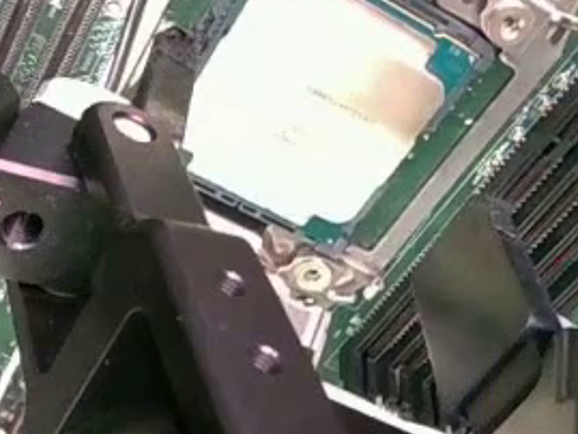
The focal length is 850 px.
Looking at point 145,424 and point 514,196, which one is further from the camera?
point 514,196

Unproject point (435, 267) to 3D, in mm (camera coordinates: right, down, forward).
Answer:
(25, 9, 150)

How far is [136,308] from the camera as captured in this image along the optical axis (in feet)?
0.290

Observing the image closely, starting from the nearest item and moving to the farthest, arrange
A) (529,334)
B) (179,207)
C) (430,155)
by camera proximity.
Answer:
(179,207) → (529,334) → (430,155)

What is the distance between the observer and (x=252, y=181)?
0.579 ft

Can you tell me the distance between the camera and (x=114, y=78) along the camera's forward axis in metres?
0.169

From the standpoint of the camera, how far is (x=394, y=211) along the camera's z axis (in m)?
0.189

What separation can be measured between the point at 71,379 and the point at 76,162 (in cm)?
2.7

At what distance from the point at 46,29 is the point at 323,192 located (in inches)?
2.52

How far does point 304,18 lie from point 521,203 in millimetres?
65

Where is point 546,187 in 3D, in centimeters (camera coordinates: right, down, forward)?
(5.5, -0.6, 18.3)

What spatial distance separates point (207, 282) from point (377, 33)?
0.290 ft

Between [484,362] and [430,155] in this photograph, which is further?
[430,155]

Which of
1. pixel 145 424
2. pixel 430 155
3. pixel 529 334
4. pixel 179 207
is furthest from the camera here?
pixel 430 155

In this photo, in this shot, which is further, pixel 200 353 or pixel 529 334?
pixel 529 334

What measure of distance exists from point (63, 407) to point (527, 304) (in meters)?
0.067

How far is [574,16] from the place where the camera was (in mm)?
156

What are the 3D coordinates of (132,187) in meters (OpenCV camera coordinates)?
(-0.018, -0.003, 0.100)

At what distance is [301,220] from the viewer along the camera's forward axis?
18.2 centimetres

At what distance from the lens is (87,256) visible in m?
0.108

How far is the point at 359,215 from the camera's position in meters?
0.186

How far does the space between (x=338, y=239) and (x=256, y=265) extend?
9.9cm

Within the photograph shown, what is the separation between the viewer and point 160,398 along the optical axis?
0.079 meters
